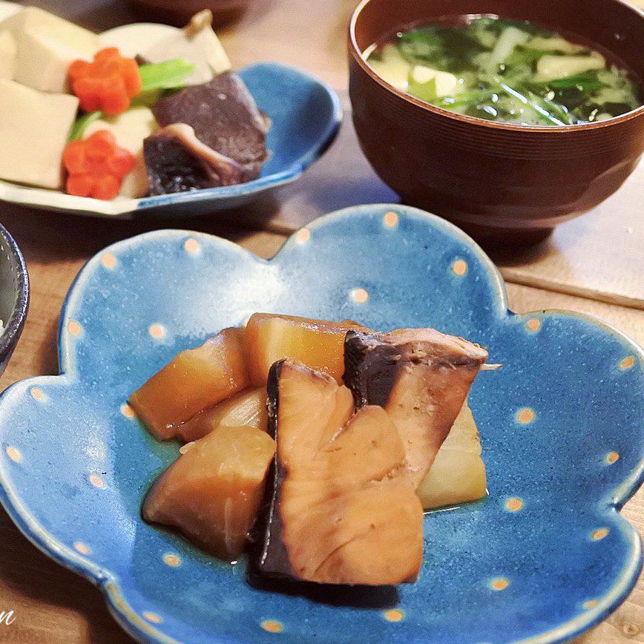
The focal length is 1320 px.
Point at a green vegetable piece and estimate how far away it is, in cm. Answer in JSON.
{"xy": [165, 73], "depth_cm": 51.2}
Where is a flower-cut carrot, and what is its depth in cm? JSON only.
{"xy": [104, 81], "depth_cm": 48.9}
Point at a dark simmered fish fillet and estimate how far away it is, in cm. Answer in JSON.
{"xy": [336, 488], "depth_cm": 35.4}
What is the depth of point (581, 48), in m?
0.481
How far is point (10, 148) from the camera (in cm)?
47.5
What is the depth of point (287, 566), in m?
0.350
